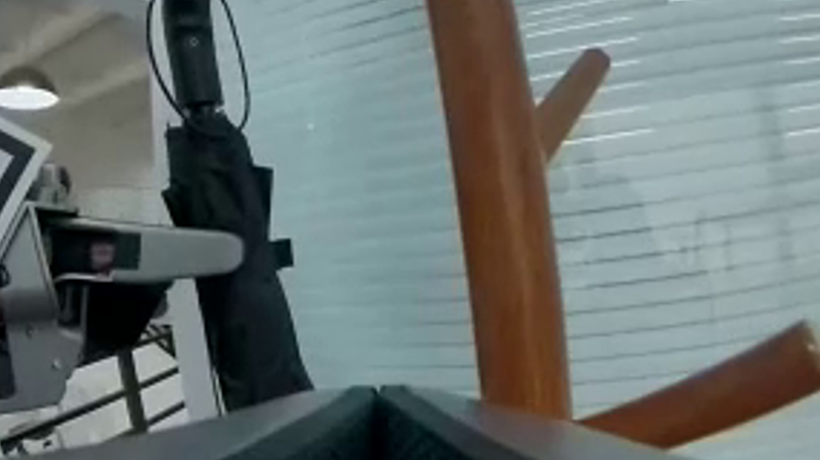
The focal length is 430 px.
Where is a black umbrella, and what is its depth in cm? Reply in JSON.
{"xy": [214, 182], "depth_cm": 25.8}
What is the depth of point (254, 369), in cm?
25.8
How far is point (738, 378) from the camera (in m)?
0.086
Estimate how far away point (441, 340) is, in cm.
40.0
